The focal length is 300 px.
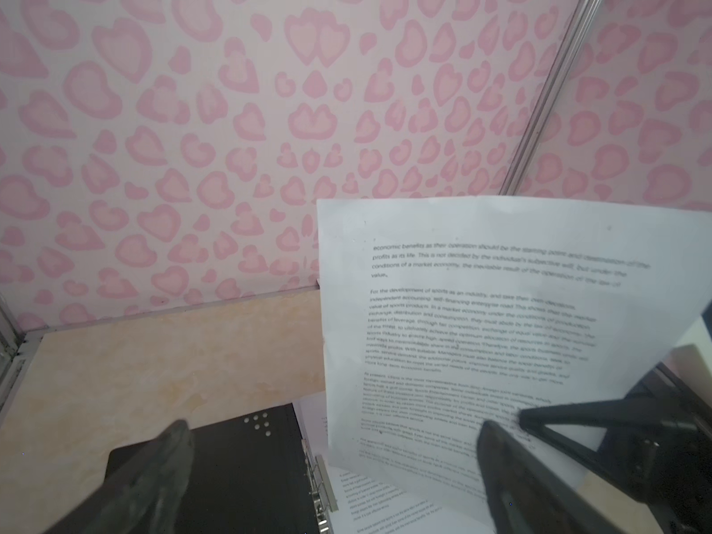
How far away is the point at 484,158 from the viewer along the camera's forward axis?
2.707ft

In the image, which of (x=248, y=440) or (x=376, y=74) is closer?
(x=248, y=440)

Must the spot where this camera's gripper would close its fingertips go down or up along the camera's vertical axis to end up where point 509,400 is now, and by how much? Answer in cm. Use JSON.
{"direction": "down", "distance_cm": 4.3}

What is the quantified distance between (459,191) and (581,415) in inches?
27.72

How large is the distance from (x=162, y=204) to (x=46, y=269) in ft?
0.77

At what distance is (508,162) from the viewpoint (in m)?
0.87

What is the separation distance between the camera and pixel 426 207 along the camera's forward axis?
0.621 ft

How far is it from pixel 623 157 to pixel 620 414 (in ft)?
2.29

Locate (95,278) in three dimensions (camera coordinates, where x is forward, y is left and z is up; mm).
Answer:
(549, 516, -21)

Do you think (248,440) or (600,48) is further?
(600,48)

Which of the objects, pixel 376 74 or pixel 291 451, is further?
pixel 376 74

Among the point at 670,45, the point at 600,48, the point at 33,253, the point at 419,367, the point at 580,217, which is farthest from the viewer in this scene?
the point at 600,48

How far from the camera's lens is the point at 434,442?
26.4cm

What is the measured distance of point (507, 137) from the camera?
2.683 feet

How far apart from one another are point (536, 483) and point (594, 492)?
59.9cm

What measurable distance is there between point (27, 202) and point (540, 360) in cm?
72.3

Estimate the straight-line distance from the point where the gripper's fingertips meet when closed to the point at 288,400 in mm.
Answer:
466

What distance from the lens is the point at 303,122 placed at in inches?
22.94

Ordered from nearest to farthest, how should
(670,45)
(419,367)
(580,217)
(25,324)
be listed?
(580,217)
(419,367)
(25,324)
(670,45)

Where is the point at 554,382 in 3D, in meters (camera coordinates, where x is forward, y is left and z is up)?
(0.223, -0.138, -0.076)

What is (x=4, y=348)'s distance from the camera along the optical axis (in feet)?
1.65

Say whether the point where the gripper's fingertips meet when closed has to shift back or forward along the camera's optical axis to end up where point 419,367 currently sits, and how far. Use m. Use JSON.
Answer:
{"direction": "forward", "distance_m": 0.143}

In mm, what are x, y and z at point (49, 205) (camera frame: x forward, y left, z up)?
(461, 518, 97)

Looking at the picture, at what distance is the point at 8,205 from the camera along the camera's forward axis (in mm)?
437

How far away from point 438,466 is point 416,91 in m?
0.64

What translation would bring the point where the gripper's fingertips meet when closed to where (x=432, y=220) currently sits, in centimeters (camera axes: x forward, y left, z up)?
(9.8, -5.6, 7.8)

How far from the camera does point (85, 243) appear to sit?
0.51m
